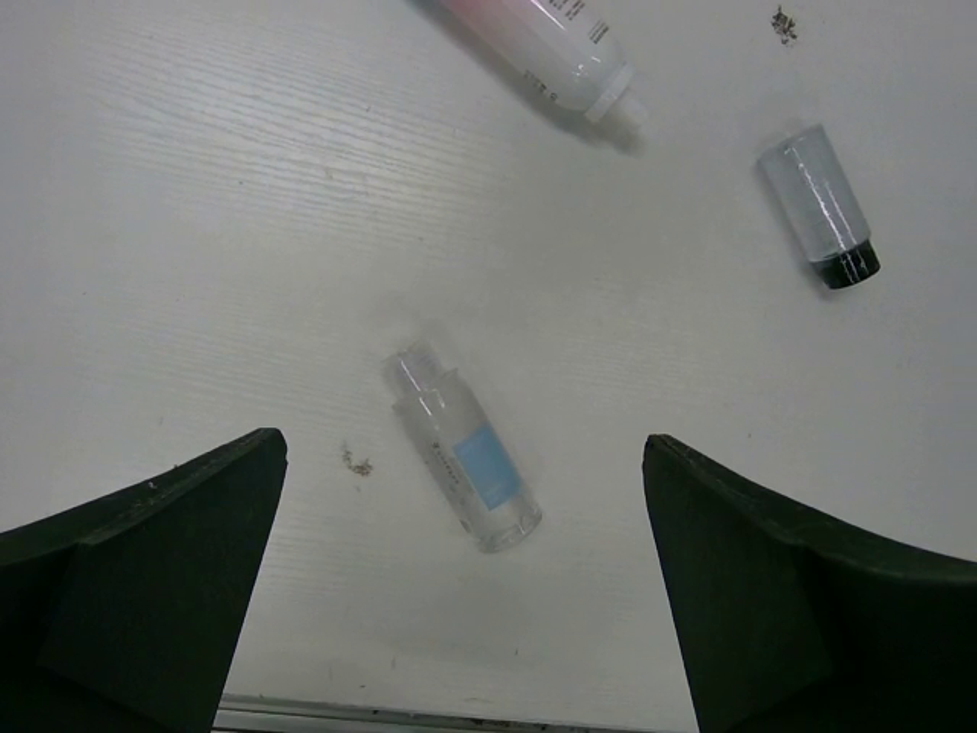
When the black-capped vial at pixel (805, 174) is dragged toward the photo's centre, which side of it trails, left or right?
A. right
B. left
Answer: A
As the camera sees it, are both 'the gripper isn't left of the black cap at pixel (849, 268)' and 'the black cap at pixel (849, 268) isn't right of the gripper' true?
A. no
B. yes
Answer: A
On which side of the black cap at pixel (849, 268), left or right as the camera sees it, should a brace go so it doesn't tip when the gripper pulls it sideways?
A. left
B. right
Answer: A
Is the black-capped vial most distant from the right or left edge of the photo?
A. left
B. right
Answer: A
